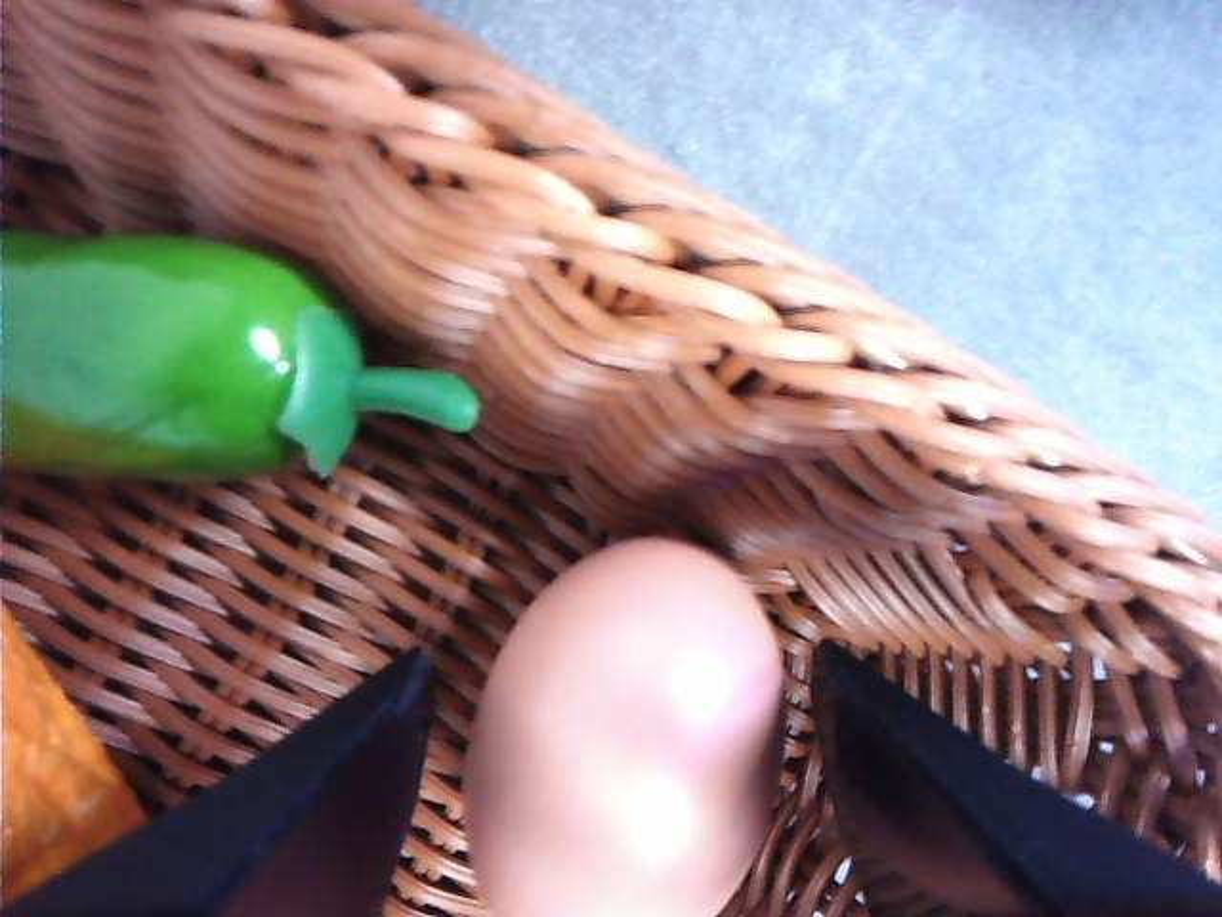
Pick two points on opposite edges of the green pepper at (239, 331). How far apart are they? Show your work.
True span ≈ 2.8 cm
Opposite edges: (234, 475), (242, 248)
Apparent span = √((242 − 234)² + (475 − 248)²) = 227 px
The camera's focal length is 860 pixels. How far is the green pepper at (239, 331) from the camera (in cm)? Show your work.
Distance = focal length × true span ÷ apparent span = 860 × 2.8 ÷ 227 = 10.6 cm
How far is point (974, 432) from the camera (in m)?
0.095
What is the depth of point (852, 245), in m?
0.158
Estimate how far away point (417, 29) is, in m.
0.089
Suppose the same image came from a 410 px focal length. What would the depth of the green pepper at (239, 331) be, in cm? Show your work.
Distance = focal length × true span ÷ apparent span = 410 × 2.8 ÷ 227 = 5.1 cm
